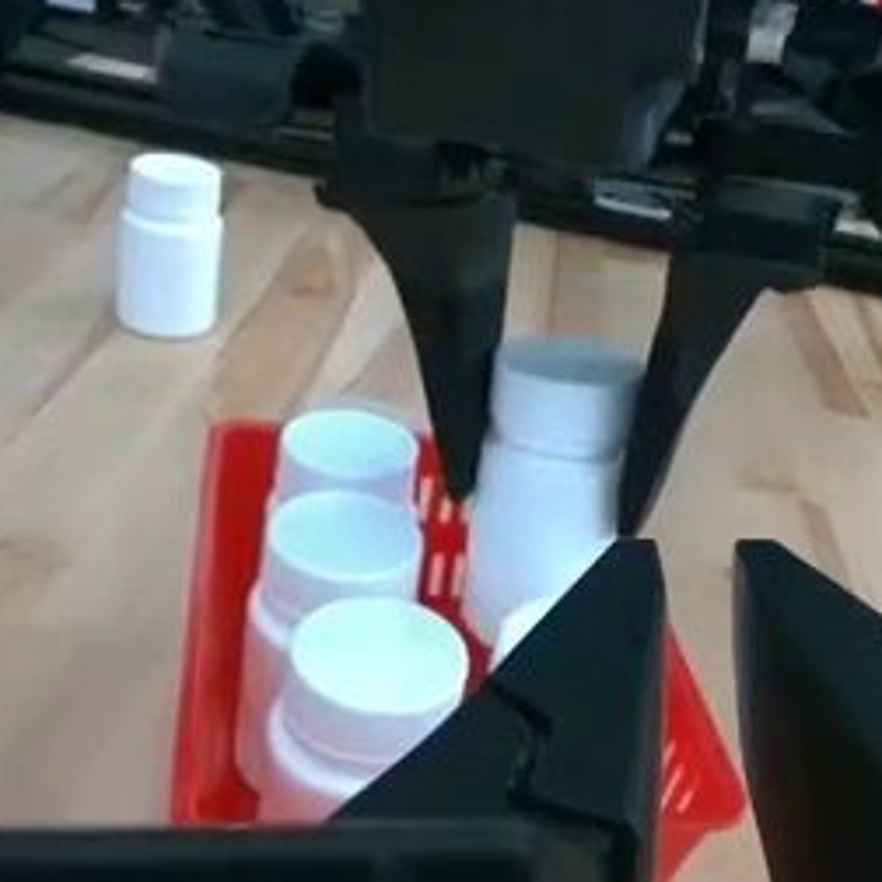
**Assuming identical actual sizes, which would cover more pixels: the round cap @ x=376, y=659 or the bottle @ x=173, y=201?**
the round cap

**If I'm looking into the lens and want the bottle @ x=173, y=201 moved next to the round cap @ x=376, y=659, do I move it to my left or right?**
left

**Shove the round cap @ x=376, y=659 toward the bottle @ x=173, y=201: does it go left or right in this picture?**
left

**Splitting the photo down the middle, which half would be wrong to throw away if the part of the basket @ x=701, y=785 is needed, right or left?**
right

